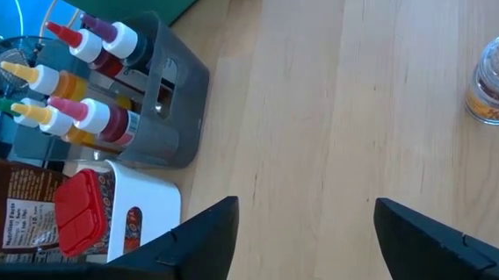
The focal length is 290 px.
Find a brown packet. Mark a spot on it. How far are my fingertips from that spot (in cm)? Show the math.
Where the fingertips would meet: at (305, 209), depth ≈ 11.0 cm
Brown packet: at (29, 183), depth ≈ 25.0 cm
Forward = object depth − fingertip depth = 25.0 − 11.0 = 14.0 cm
Right of the fingertips ≈ -23.2 cm
Down from the fingertips ≈ 0.1 cm
Straight-line distance = √(forward² + right² + down²) = √(14.0² + (-23.2)² + 0.1²) = 27.1 cm
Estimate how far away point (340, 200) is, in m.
0.23
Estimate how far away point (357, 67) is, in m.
0.25
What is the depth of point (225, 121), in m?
0.30
